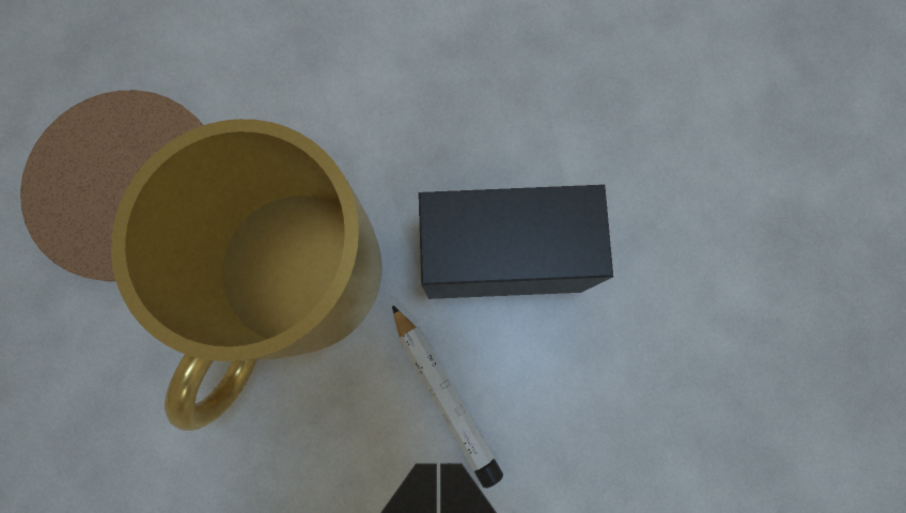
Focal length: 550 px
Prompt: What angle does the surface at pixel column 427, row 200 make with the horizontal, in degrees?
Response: 0

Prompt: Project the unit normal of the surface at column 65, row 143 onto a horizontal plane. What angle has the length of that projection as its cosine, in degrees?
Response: 90

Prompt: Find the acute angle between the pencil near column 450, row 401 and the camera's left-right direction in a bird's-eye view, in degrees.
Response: 59

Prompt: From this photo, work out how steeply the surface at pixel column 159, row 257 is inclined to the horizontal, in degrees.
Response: 90

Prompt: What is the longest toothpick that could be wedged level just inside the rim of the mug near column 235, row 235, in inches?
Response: 3.0

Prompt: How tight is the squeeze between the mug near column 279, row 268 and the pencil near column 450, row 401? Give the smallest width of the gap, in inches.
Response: 0.3

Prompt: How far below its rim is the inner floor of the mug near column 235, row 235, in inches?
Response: 3.0

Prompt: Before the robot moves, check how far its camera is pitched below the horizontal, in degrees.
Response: 80

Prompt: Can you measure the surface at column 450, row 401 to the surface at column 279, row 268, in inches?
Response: 4.0

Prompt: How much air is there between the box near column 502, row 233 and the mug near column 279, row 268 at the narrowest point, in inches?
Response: 0.8

